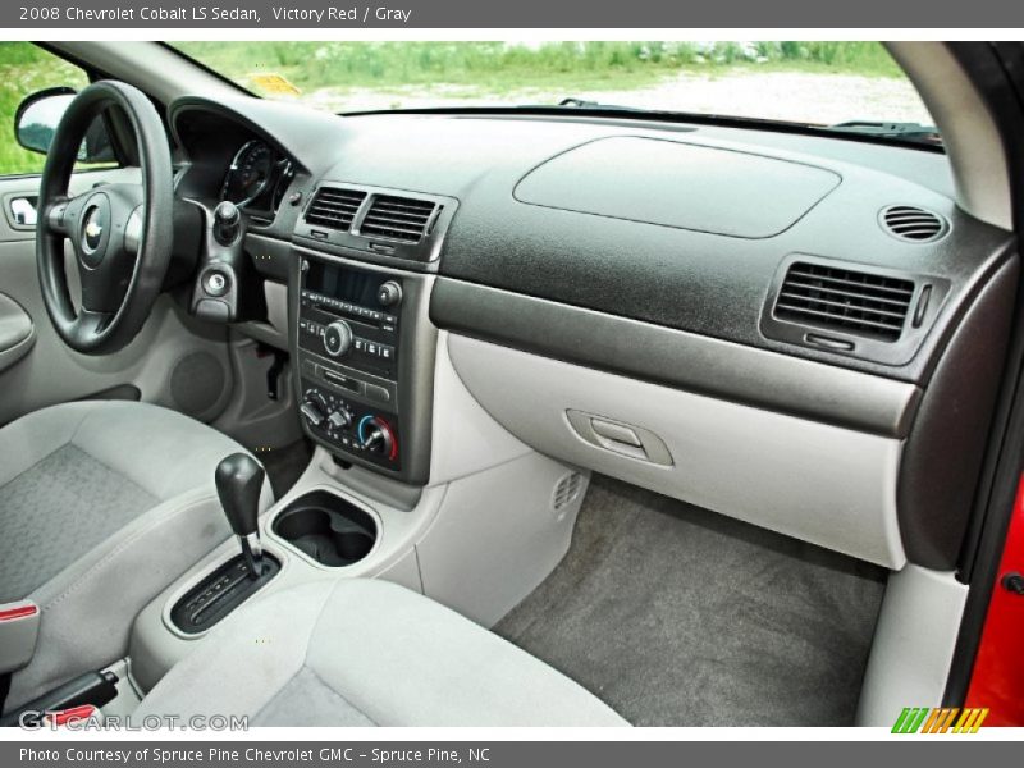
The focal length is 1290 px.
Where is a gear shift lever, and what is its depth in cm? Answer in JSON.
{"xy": [242, 503], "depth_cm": 157.4}
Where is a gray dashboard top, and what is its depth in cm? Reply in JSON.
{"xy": [657, 240], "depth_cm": 141.7}
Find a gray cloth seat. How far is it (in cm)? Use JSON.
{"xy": [368, 667], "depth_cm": 132.4}
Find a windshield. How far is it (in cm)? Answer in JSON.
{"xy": [593, 77], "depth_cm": 171.3}
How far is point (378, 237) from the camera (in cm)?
162.1
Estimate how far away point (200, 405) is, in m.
2.24
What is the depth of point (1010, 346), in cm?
128.4
